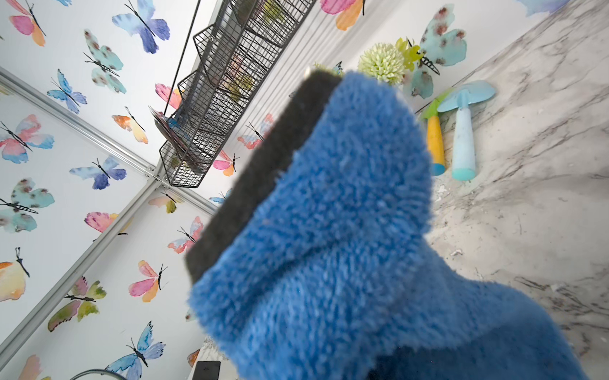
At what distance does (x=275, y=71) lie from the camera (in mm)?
542

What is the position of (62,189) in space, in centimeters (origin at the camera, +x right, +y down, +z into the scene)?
(-72.2, -0.2, 72.7)

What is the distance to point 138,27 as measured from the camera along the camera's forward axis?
552mm

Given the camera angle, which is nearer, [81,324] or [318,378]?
[318,378]

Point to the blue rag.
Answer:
(333,238)

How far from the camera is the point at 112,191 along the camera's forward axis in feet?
2.616

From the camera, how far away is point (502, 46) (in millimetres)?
400

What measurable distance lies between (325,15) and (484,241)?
1.401 feet

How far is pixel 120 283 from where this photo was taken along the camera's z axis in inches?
28.35

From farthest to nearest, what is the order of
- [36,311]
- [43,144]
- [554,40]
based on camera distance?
[43,144] → [36,311] → [554,40]

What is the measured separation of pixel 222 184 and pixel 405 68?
2.247ft

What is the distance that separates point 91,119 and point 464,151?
102.0 centimetres

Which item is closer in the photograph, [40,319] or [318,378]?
[318,378]

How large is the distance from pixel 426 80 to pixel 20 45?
103.7 centimetres

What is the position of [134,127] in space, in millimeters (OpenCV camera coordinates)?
(-535, -183, 767)

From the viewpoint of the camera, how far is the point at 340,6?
1.412 feet

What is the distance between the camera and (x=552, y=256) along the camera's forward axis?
19.5cm

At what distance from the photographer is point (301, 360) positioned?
0.048 m
